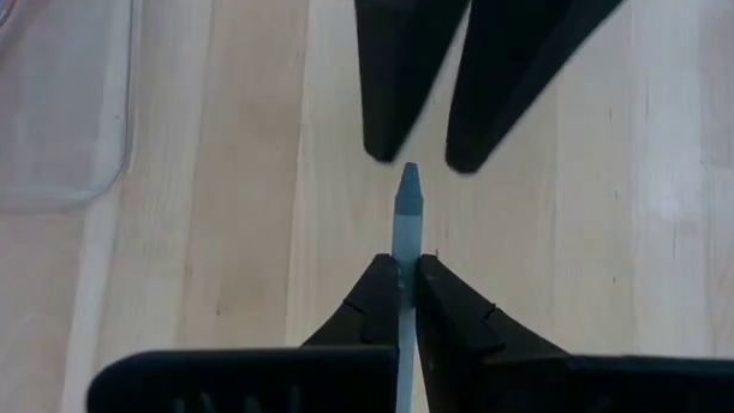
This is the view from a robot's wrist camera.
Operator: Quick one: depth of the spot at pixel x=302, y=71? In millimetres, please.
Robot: About 200 millimetres.
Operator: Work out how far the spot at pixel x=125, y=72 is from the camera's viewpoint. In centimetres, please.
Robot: Around 18.9 centimetres.
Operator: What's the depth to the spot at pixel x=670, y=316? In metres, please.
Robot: Close to 0.212 metres.
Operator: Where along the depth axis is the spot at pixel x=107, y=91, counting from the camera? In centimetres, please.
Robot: That's 18.7 centimetres.
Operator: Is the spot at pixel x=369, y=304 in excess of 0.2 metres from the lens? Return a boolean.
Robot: False
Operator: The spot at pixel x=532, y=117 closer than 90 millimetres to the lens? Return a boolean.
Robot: False
